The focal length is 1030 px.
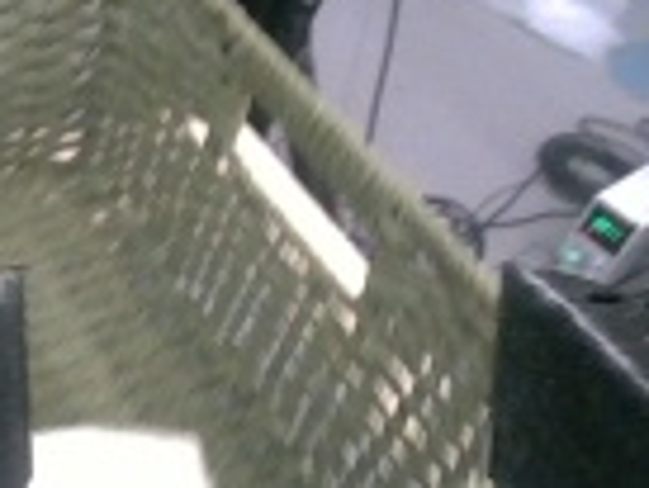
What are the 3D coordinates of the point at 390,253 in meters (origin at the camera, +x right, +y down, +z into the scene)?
(0.017, 0.003, 0.299)

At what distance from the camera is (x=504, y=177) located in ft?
6.256

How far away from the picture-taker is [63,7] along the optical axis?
387 mm

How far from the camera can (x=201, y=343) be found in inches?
14.97

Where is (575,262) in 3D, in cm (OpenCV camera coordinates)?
(36.3, 3.1, 161.0)

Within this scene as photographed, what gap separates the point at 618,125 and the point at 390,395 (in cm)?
194.6

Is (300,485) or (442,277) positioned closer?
(442,277)

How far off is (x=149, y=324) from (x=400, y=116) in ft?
5.292

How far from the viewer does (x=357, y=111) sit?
1923 millimetres

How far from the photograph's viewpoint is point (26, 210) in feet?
1.345

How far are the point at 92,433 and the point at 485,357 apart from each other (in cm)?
13.9

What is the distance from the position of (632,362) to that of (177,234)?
316 mm

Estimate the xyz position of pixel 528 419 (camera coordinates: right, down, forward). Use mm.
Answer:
(19, 17, 102)

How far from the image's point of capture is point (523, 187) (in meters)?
1.888

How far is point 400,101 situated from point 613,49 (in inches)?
25.39

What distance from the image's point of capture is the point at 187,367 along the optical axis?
1.228 ft

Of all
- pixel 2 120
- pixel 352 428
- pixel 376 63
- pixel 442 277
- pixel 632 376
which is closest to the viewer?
pixel 632 376

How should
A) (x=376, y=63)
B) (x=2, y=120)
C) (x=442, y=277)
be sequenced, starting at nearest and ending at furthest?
1. (x=442, y=277)
2. (x=2, y=120)
3. (x=376, y=63)

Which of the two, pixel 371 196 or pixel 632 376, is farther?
pixel 371 196

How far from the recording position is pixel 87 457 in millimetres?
331

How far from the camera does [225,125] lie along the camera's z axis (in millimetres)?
359

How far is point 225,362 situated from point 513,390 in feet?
0.893
